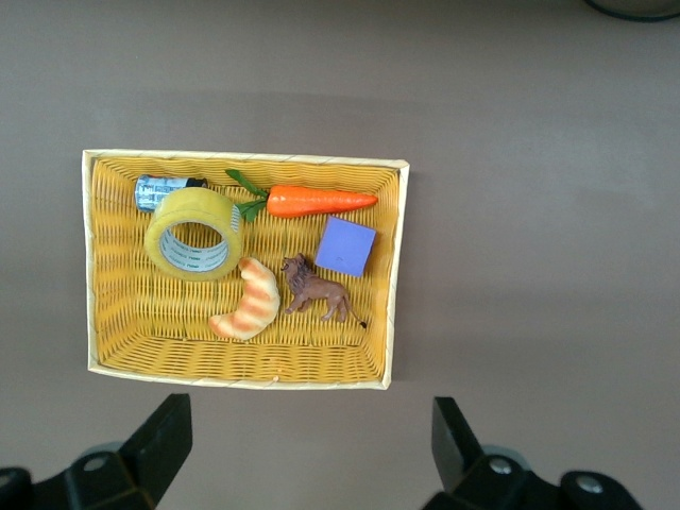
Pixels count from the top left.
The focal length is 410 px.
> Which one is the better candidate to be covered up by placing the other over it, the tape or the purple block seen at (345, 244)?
the purple block
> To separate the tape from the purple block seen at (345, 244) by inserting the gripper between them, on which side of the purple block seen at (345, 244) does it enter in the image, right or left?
left
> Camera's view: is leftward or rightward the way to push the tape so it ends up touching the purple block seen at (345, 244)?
rightward
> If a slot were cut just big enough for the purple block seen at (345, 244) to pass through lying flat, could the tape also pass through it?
no
